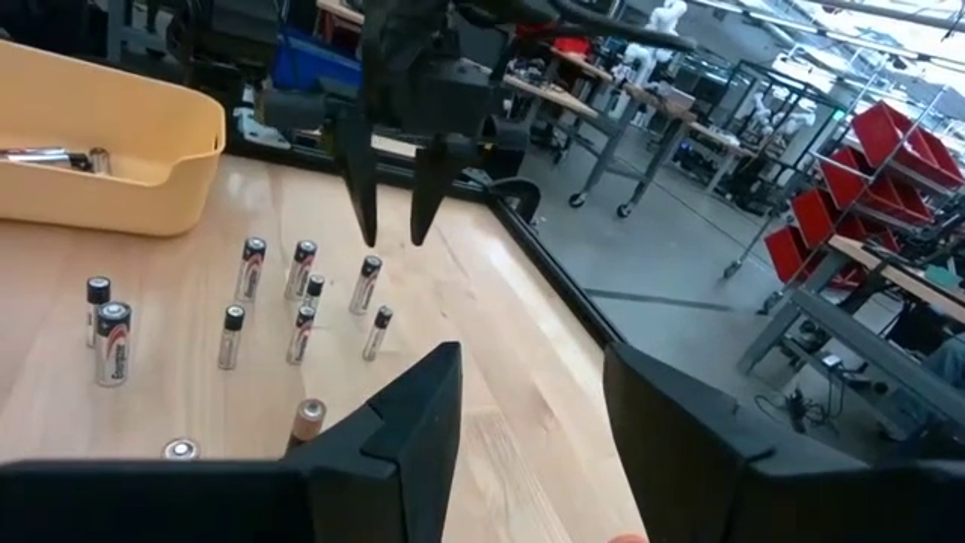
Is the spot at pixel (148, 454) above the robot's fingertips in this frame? No.
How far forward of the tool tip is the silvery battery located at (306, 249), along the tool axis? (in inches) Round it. Approximately 9 in.
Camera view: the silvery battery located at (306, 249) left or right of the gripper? I'd say left.
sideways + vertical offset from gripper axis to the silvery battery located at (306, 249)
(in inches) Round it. Move 5 in left and 2 in down.
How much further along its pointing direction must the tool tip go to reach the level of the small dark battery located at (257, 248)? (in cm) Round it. 21 cm forward.
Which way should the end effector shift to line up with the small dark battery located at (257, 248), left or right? Should be left.
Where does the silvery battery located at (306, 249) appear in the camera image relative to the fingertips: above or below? In the camera image, the silvery battery located at (306, 249) is above the fingertips.
